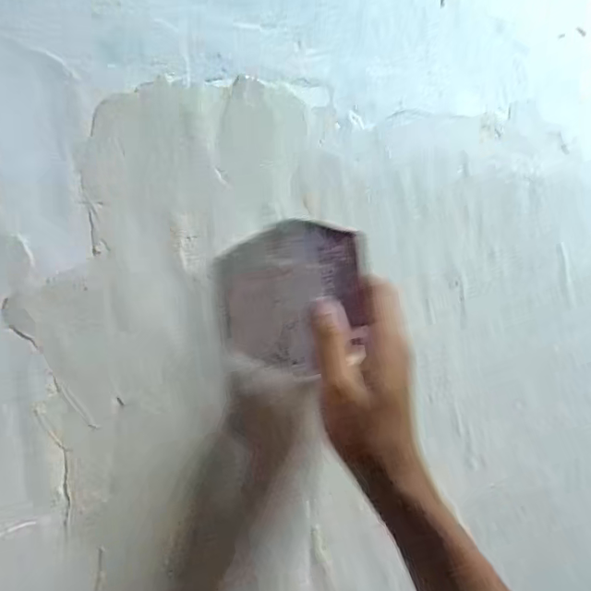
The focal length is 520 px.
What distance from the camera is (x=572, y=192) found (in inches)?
22.47

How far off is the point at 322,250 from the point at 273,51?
151 millimetres

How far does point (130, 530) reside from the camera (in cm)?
31.0

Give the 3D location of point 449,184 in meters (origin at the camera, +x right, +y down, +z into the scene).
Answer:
(0.140, -0.101, 0.472)

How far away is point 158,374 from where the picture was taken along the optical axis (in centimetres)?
32.2

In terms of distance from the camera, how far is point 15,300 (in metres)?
0.281

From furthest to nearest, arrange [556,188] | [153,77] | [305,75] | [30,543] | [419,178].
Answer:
[556,188], [419,178], [305,75], [153,77], [30,543]

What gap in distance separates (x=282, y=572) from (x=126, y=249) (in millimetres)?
247

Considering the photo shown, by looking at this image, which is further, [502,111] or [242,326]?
[502,111]

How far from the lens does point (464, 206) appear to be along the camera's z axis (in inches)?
19.04

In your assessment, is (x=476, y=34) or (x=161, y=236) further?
(x=476, y=34)

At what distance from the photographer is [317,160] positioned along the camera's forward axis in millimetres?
390

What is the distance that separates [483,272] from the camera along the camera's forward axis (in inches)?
19.44

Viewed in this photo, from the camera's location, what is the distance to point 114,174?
30.9 centimetres

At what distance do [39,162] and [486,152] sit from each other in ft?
1.286

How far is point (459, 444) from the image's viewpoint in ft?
1.533

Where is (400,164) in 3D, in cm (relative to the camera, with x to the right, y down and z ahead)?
(8.8, -11.0, 43.7)

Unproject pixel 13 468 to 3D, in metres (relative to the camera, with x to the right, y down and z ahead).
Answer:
(-0.151, 0.093, 0.278)

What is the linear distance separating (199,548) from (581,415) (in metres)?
0.453

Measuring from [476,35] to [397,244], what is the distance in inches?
9.19

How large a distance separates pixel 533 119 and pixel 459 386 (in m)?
0.291

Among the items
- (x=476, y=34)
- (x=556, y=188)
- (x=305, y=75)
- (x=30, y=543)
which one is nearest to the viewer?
(x=30, y=543)

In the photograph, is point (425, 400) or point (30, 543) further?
point (425, 400)
